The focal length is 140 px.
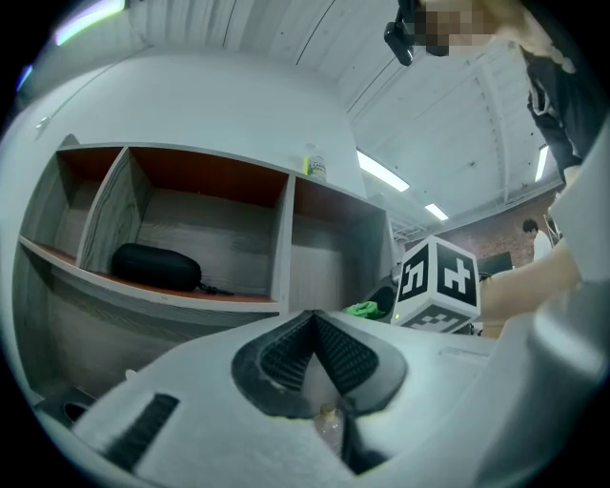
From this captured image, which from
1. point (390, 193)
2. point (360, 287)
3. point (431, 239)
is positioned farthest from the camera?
point (390, 193)

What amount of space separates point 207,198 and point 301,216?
0.766 feet

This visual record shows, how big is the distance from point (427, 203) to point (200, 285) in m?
4.250

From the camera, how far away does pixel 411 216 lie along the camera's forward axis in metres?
3.579

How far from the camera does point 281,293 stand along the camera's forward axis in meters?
0.177

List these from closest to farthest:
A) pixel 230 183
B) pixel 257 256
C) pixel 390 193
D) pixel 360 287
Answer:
pixel 230 183 → pixel 257 256 → pixel 360 287 → pixel 390 193

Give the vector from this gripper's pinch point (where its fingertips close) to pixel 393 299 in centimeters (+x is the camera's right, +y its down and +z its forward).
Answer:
(13.4, 4.2, 9.9)

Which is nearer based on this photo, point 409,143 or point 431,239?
point 431,239

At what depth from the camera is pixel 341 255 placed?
39.9 centimetres

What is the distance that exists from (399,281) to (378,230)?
0.227 m

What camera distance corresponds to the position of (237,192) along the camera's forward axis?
274 millimetres

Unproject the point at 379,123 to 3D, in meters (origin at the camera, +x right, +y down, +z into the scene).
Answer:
(0.900, -1.481, 1.375)

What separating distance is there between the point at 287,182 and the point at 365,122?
76.75 inches

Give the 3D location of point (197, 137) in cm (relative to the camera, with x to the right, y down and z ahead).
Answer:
(-31.3, -29.8, 29.6)

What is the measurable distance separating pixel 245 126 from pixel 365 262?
0.569 meters

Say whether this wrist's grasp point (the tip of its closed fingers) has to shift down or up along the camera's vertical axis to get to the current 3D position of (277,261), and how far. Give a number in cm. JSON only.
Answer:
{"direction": "up", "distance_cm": 2.4}

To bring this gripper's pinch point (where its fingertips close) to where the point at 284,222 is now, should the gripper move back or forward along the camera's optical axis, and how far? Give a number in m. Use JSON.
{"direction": "forward", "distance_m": 0.098}

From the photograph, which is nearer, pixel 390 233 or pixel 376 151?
pixel 390 233

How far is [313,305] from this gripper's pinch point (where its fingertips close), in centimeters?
23.8

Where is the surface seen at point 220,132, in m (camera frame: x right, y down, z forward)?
(-0.262, -0.333, 0.332)

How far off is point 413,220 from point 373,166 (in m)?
3.279

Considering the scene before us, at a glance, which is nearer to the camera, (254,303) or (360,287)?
(254,303)

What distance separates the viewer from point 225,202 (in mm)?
293

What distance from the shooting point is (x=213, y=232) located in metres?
0.269

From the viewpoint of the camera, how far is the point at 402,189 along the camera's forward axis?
1.920m

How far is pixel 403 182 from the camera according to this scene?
178.1cm

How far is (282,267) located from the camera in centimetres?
18.7
